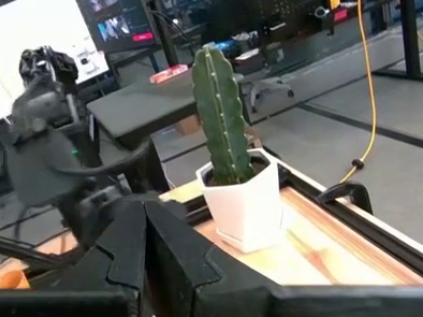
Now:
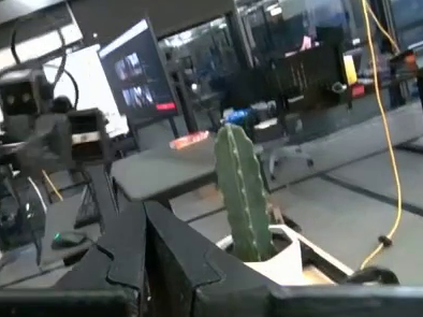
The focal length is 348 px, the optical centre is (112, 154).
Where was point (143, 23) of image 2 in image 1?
out of view
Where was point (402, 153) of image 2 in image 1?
[379, 78]
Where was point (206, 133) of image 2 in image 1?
[186, 66]
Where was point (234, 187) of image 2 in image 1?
[213, 112]
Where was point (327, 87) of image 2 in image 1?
[310, 12]
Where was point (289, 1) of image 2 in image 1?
out of view
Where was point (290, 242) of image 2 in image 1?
[268, 163]
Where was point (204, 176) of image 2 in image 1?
[184, 107]
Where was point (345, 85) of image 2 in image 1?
[327, 9]
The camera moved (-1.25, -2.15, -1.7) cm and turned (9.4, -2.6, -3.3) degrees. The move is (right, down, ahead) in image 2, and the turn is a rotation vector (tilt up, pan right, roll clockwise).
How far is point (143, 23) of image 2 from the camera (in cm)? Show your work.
Same point in image 1: out of view, so can't triangulate
Estimated depth: about 107.3 cm
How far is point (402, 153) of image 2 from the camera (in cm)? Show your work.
Same point in image 1: (379, 78)
Lens distortion: small
Without the rotation = (379, 78) rotated by (-9.4, 2.6, 3.3) degrees = (402, 151)
Shift in y = 151 - 153 = -2 px, too small to triangulate
Estimated depth: about 298.5 cm
